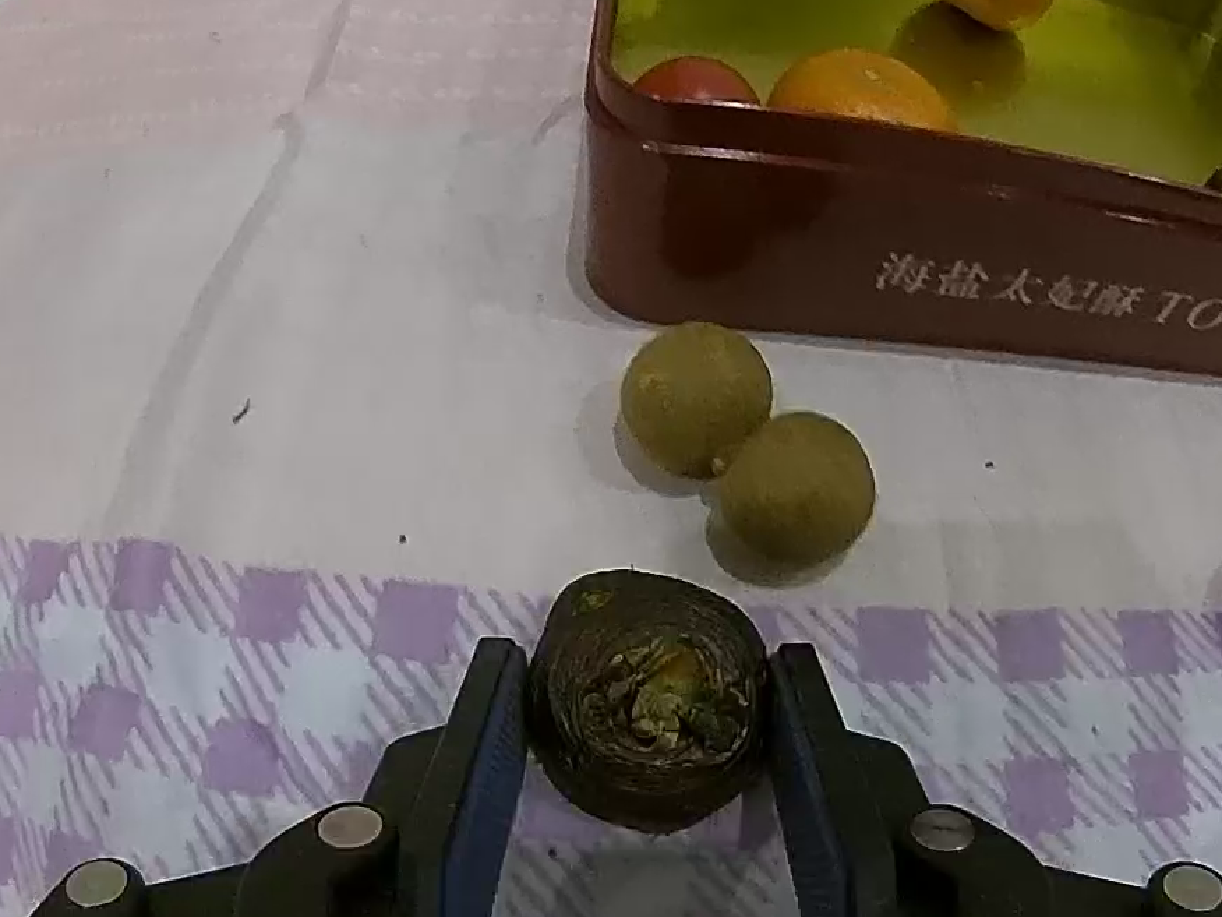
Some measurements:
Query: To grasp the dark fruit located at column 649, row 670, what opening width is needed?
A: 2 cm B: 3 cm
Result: B
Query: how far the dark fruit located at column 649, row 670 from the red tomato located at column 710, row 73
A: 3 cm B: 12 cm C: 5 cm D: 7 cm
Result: B
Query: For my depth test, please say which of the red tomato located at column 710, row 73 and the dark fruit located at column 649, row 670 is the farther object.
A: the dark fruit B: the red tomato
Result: B
